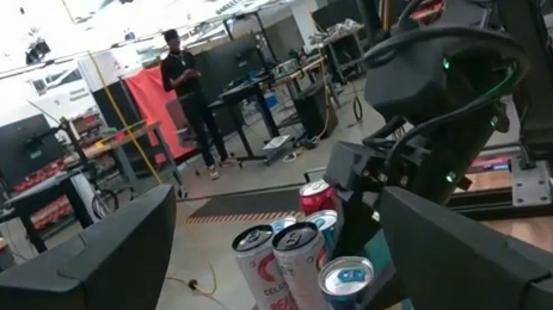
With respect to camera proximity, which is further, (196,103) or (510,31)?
(196,103)

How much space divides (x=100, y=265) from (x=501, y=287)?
0.215 ft

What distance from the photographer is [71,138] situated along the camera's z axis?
318.8cm

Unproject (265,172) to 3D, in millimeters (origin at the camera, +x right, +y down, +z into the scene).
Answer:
(-130, 187, 4311)

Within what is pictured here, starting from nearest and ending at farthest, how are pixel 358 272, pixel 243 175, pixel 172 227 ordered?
1. pixel 172 227
2. pixel 358 272
3. pixel 243 175

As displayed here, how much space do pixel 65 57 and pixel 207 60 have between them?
1.860m

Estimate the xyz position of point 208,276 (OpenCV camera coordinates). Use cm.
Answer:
(-47.1, 82.6, 265.4)

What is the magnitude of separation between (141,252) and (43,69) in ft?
17.680

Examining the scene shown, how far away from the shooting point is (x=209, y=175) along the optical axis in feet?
16.491

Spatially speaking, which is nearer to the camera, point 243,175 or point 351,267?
point 351,267

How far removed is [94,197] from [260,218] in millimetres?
1473

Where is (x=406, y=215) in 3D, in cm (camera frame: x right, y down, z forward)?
(3.0, 1.4, 9.5)

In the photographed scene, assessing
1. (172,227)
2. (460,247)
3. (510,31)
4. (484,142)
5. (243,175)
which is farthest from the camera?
(243,175)

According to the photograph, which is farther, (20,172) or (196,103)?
(196,103)

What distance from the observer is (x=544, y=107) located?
1.861ft

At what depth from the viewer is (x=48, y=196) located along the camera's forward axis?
117.03 inches

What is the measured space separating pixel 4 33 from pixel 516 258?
5.346 m

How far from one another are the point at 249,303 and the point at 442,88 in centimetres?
211.5

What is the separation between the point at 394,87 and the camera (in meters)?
0.300

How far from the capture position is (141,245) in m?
0.077

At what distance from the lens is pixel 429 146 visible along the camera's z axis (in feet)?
1.086

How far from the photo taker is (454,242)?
78 millimetres

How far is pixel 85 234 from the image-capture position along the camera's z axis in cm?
7.1
